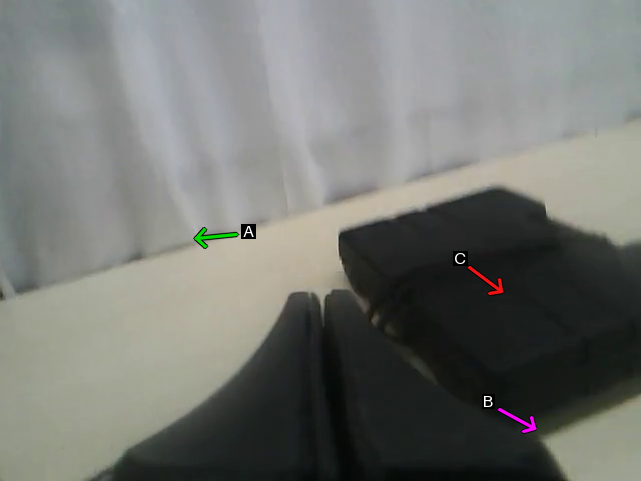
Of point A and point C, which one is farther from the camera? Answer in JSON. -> {"result": "point A"}
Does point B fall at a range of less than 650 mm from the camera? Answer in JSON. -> {"result": true}
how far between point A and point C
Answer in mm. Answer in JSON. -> {"result_mm": 427}
